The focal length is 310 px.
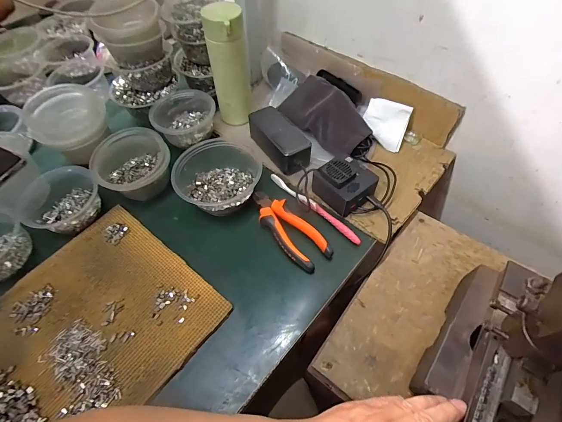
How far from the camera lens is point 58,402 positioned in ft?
1.13

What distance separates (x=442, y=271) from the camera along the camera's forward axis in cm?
45.0

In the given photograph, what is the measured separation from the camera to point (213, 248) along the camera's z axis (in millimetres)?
460

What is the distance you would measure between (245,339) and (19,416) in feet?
0.82

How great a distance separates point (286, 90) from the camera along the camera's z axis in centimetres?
63.0

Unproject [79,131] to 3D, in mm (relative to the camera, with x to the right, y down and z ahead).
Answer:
(-339, -134, 517)

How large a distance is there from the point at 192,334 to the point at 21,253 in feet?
0.96

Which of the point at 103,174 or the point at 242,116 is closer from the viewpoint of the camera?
the point at 103,174

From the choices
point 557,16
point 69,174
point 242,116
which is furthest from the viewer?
point 242,116

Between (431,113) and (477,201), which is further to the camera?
(477,201)

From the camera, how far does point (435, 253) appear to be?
466 mm

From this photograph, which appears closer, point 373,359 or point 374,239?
point 373,359

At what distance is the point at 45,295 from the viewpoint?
41.6 centimetres

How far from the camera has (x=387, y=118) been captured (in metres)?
0.55

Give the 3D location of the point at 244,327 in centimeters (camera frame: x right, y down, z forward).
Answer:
(-4.7, 14.9, 39.4)

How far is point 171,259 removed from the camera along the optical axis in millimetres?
447

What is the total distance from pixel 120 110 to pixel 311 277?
0.55 meters

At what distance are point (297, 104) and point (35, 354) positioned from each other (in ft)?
1.80

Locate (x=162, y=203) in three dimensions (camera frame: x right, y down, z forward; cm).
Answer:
(-19.9, -1.3, 51.6)

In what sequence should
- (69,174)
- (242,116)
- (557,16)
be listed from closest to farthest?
(557,16) → (69,174) → (242,116)

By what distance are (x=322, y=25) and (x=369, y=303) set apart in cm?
50.4

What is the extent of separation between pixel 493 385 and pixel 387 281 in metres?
0.18

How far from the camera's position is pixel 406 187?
0.51 meters
